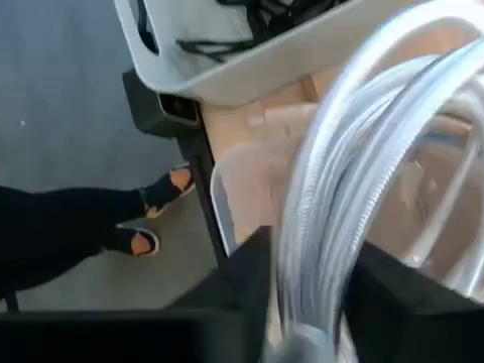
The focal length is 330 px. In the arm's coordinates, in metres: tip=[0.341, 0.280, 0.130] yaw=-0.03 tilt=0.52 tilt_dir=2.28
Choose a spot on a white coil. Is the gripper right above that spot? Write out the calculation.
White coil: pixel (310, 237)
Going straight down, the gripper lands at: (305, 237)
Error right in the image ≈ 0.008 m
Error up in the image ≈ 0.004 m
Image right, in the arm's axes = (cos(yaw), sin(yaw)) = (cos(-0.03), sin(-0.03)) = (1.000, -0.030)
Image up, in the arm's axes = (-sin(yaw), cos(yaw)) = (0.030, 1.000)
Move = error right × image right + error up × image up = 0.008 × (1.000, -0.030) + 0.004 × (0.030, 1.000) = (0.008, 0.004) m
New position = tip + move = (0.341, 0.280) + (0.008, 0.004) = (0.349, 0.284) m
Length of the move = √(0.008² + 0.004²) = 0.009 m
Lined up (within 0.02 m)? 0.009 < 0.02, so yes
